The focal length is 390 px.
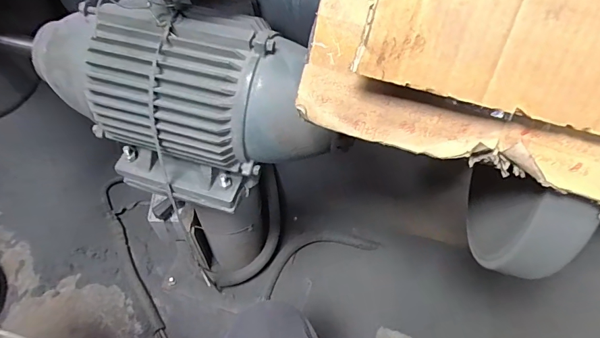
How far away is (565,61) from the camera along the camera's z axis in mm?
297

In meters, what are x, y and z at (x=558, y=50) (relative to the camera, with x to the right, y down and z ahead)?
(0.193, -0.089, 0.295)

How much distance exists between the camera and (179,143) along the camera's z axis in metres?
0.51

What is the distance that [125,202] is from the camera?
45.63 inches

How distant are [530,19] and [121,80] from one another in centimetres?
43.6

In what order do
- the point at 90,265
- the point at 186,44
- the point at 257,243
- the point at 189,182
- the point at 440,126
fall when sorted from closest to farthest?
the point at 440,126, the point at 186,44, the point at 189,182, the point at 257,243, the point at 90,265

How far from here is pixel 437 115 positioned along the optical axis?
35.4 cm

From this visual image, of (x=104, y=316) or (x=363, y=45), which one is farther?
(x=104, y=316)

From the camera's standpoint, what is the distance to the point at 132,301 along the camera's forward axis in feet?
3.30

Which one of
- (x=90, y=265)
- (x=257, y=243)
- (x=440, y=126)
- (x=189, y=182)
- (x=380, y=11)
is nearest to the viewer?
(x=380, y=11)

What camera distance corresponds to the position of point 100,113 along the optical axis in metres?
0.51

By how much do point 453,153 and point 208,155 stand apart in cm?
30.2

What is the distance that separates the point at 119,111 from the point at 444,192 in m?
0.72

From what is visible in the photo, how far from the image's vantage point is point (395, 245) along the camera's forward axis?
1.03 m

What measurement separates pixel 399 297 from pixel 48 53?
2.911 feet

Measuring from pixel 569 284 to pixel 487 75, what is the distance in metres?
0.95

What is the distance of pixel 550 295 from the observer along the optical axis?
3.264ft

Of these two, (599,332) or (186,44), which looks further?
(599,332)

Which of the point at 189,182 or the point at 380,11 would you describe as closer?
the point at 380,11

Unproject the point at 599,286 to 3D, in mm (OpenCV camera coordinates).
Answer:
(754, 296, 1008)

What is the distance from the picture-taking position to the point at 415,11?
0.991 feet

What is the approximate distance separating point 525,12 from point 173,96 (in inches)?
14.60

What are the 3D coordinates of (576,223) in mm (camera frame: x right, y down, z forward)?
(252, 49, 364)
